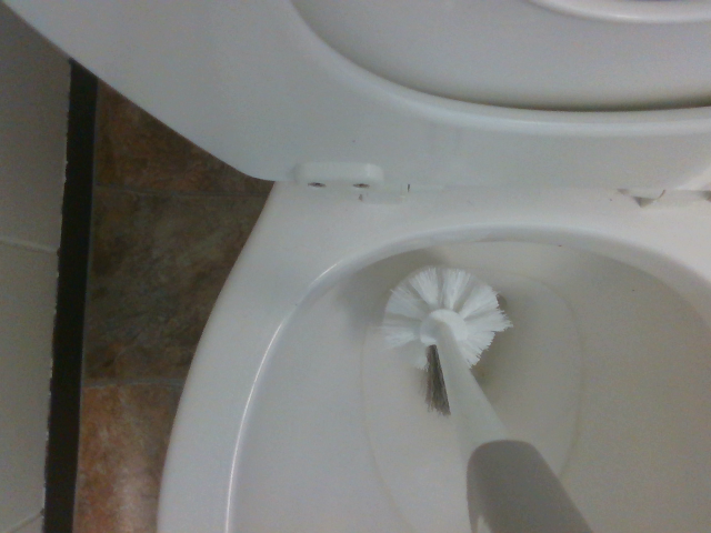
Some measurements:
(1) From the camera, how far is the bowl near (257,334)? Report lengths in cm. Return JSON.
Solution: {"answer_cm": 33.3}
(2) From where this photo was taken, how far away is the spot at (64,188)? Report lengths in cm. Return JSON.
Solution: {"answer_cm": 62.7}
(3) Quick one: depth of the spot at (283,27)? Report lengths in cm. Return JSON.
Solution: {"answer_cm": 19.5}
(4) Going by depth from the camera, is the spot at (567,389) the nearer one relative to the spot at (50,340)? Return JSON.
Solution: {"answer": true}
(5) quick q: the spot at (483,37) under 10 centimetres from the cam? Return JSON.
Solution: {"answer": false}
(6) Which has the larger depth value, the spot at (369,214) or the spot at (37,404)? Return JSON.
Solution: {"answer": "spot at (37,404)"}
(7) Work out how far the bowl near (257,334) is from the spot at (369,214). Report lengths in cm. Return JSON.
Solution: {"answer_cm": 8.2}
